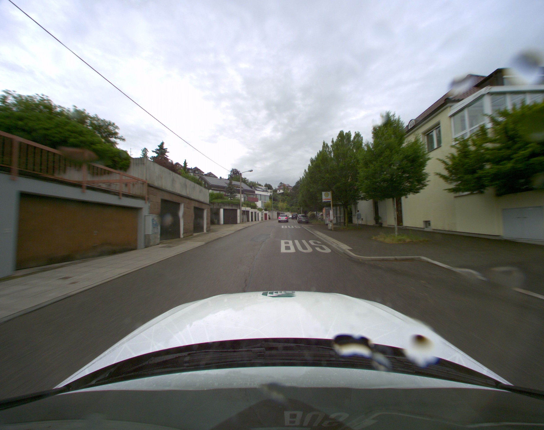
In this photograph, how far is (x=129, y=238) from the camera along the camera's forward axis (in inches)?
365

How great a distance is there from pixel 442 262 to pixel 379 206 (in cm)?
1399

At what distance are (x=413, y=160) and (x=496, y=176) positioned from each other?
3.10 m

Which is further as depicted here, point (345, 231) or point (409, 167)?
point (345, 231)

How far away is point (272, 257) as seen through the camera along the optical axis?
722 centimetres

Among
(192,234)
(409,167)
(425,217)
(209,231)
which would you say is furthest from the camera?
(209,231)

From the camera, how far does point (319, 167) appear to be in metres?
17.4

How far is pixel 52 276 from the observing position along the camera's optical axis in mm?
5077

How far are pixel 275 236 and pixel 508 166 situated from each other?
433 inches

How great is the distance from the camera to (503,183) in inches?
290

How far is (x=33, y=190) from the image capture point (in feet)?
18.1

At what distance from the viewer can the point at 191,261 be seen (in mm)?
6954

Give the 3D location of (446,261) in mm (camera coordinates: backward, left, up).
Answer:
(-6219, -5221, -1437)

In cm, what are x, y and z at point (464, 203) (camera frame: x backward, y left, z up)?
(-1021, -949, 49)

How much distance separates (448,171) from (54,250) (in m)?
14.9

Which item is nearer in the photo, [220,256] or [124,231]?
[220,256]

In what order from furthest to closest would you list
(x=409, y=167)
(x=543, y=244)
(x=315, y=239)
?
(x=315, y=239)
(x=409, y=167)
(x=543, y=244)

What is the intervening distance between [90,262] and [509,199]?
15605 millimetres

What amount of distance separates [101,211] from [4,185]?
291 centimetres

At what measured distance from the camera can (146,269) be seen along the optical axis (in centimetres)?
602

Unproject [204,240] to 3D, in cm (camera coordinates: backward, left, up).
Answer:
(-1174, 410, -155)

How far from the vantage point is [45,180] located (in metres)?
5.82

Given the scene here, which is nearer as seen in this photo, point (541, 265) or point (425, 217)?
point (541, 265)
